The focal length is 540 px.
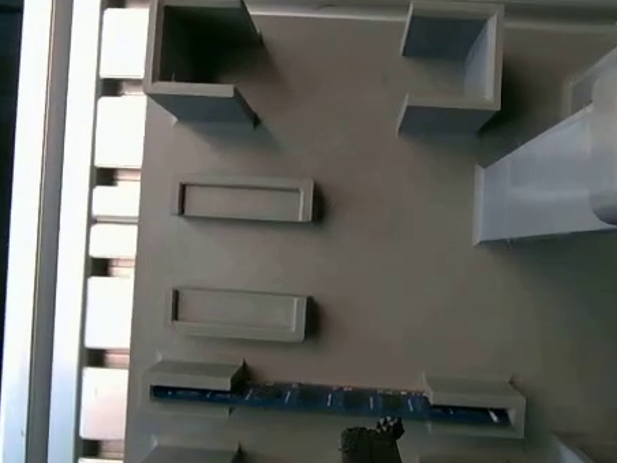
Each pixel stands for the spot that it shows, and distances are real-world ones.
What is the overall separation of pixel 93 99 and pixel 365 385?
0.171 metres

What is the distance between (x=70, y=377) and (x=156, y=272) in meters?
0.061

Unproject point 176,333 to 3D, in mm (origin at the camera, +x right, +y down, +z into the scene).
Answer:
(-55, 43, 229)

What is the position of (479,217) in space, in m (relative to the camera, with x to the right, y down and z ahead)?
(0.070, -0.006, 0.219)

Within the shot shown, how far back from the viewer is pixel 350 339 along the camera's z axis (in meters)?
0.224

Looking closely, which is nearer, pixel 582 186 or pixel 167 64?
pixel 582 186

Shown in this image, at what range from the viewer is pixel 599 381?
0.216 m

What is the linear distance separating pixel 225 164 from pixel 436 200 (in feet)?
0.293

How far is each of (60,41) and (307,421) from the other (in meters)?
0.198

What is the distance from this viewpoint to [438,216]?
0.222 metres

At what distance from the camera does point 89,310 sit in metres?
0.240

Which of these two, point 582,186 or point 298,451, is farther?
point 298,451

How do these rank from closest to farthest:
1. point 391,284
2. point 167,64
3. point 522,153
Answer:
point 522,153 → point 167,64 → point 391,284

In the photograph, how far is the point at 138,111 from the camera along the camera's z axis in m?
0.240

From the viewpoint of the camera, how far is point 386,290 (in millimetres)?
223

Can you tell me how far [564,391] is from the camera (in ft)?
0.712

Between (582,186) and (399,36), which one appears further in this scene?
(399,36)

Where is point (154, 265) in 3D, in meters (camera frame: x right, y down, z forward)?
(-0.065, 0.014, 0.232)

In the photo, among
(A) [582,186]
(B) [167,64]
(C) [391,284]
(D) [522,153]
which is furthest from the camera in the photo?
(C) [391,284]

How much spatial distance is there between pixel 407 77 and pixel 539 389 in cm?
14.1

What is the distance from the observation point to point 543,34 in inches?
8.79

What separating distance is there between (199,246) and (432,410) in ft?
0.374

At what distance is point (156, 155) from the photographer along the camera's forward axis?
0.767 ft
